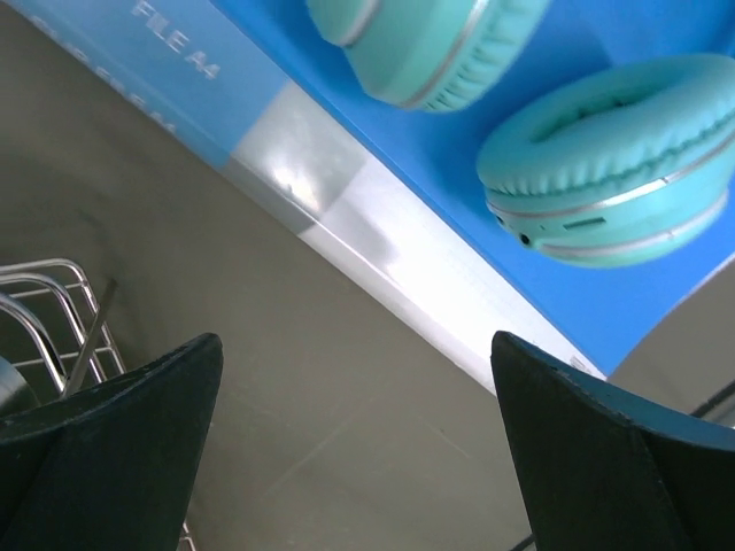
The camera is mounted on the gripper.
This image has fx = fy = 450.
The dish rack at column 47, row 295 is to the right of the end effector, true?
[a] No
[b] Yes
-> a
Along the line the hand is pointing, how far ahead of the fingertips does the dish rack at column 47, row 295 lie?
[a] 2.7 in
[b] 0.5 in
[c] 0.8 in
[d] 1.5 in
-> d
